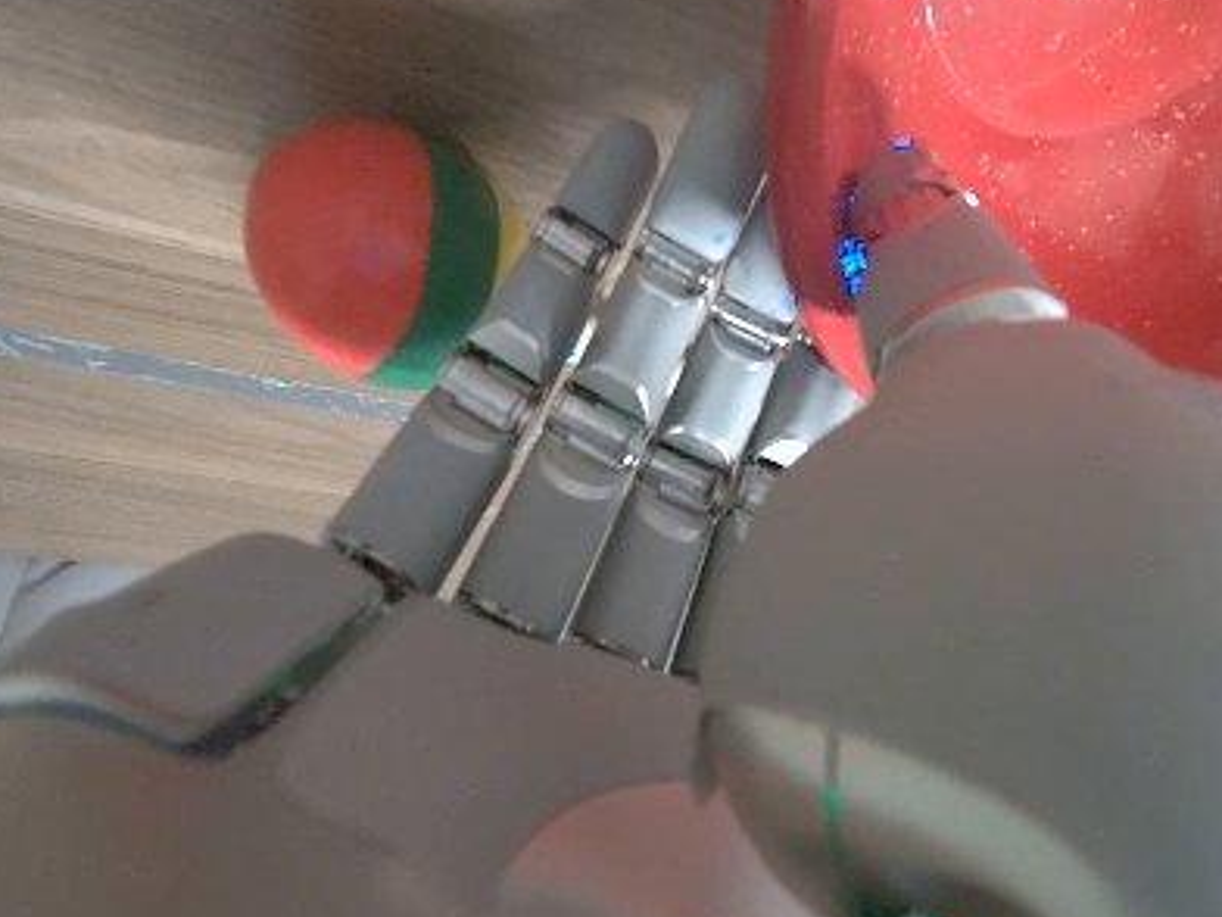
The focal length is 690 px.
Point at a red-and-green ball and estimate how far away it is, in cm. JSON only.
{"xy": [384, 235], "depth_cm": 14.6}
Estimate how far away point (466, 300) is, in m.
0.157
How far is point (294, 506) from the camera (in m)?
0.375
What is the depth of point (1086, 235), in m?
0.146
